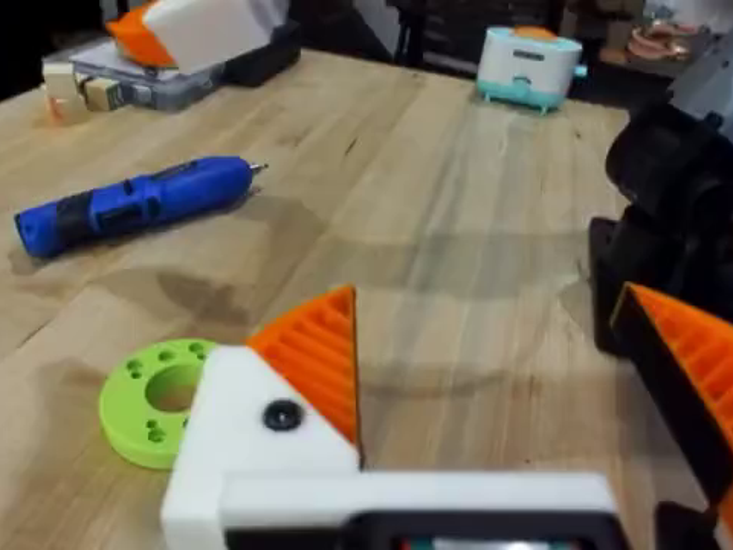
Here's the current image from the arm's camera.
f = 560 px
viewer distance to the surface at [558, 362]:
16.0 inches
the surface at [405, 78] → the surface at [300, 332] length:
31.4 inches
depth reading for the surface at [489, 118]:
30.9 inches
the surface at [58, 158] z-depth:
22.6 inches
